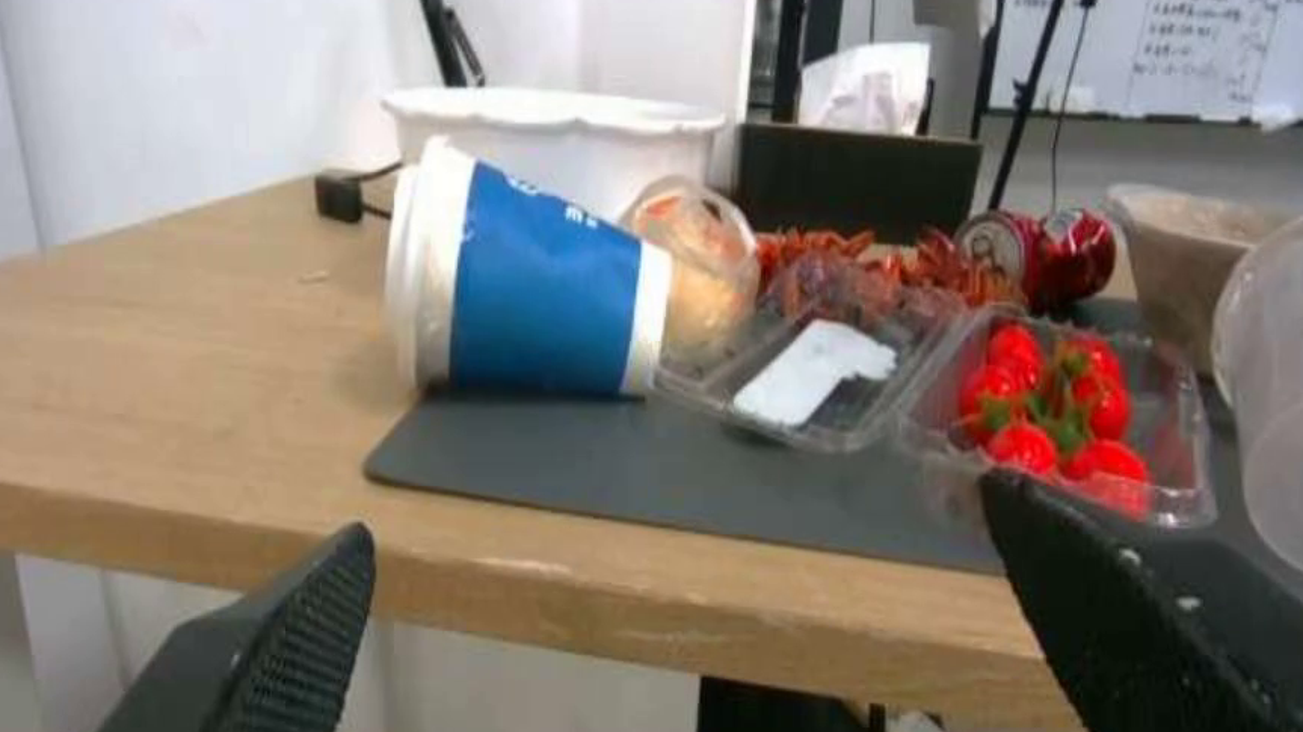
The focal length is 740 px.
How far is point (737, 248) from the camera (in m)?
0.372
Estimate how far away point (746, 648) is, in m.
0.222
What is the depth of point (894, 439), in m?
0.255
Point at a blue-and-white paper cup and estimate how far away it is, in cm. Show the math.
Location: (514, 289)
Edges: (389, 256), (667, 290)
Apparent span = √((667 − 389)² + (290 − 256)²) = 280 px
Physical span ≈ 11.8 cm
Distance = focal length × physical span ÷ apparent span = 740 × 11.8 ÷ 280 = 31.2 cm
